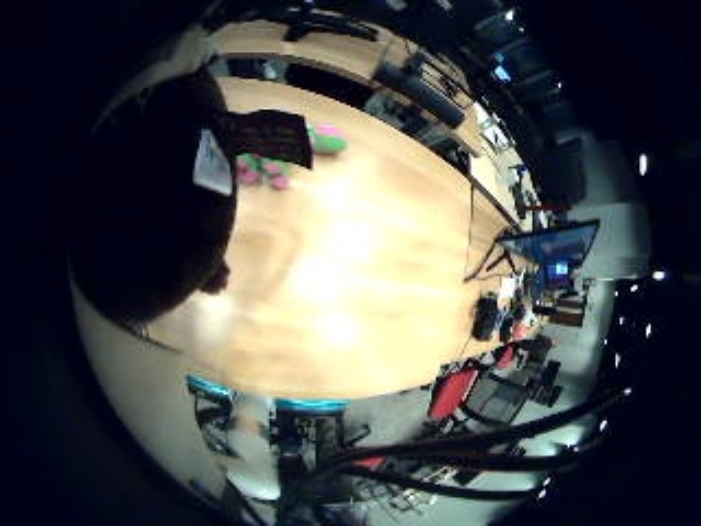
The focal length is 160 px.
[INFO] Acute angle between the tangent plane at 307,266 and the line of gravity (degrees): 90
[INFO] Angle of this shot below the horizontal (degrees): 72
